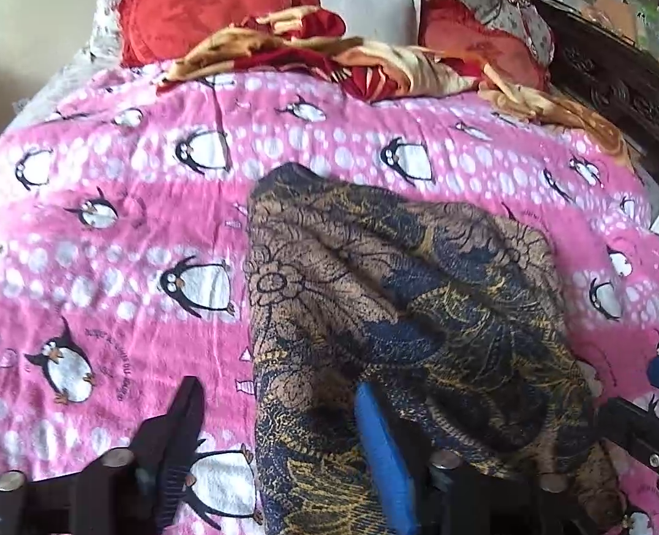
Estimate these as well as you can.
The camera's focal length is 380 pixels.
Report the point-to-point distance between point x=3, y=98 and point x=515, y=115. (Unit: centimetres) 155.9 centimeters.
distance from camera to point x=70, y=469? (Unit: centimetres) 15.8 centimeters.
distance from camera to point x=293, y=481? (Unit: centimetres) 15.1 centimeters.
